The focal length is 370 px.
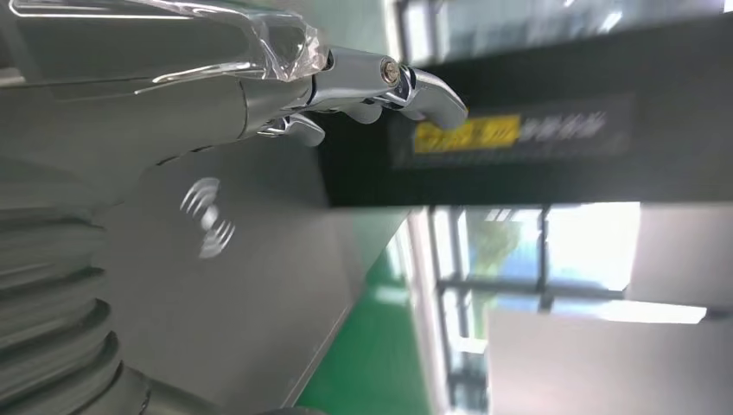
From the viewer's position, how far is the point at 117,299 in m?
0.217
